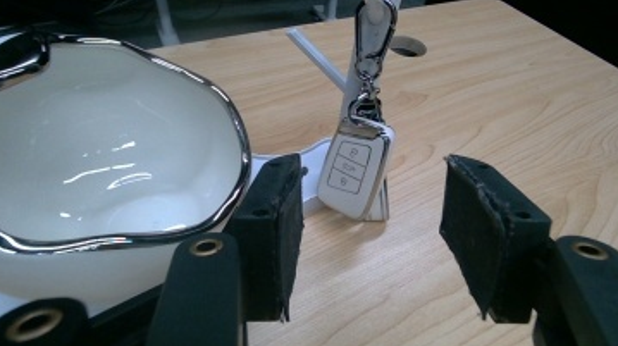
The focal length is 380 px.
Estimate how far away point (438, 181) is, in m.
0.307
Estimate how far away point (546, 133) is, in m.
0.370
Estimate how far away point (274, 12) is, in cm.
184.5
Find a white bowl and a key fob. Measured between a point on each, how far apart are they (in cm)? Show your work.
White bowl: pixel (112, 154), depth ~ 22.1 cm
Key fob: pixel (358, 154), depth ~ 22.5 cm
Offset in the image plane ~ 14.7 cm
Depth offset = 22.5 - 22.1 = 0.4 cm
Total distance = sqrt(offset in the image plane**2 + depth offset**2) = sqrt(14.7**2 + 0.4**2) = 14.7 cm
